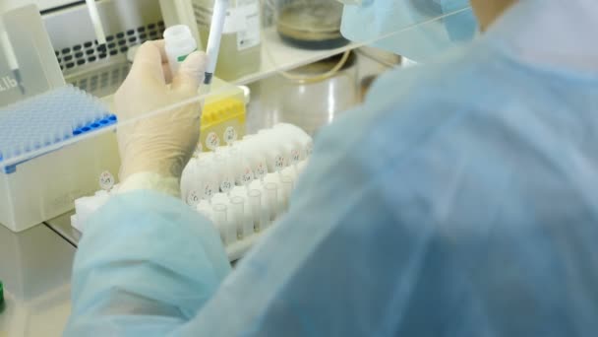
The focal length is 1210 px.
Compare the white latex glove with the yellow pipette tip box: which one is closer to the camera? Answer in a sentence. In the depth comparison of the white latex glove and the yellow pipette tip box, the closer one is the white latex glove.
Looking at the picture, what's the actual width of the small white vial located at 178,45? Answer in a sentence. The estimated width of the small white vial located at 178,45 is 3.1 centimeters.
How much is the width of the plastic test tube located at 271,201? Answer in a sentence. The breadth of the plastic test tube located at 271,201 is about 1.1 centimeters.
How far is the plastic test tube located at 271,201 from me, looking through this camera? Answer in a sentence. The distance from the camera to the plastic test tube located at 271,201 is 125.2 centimeters.
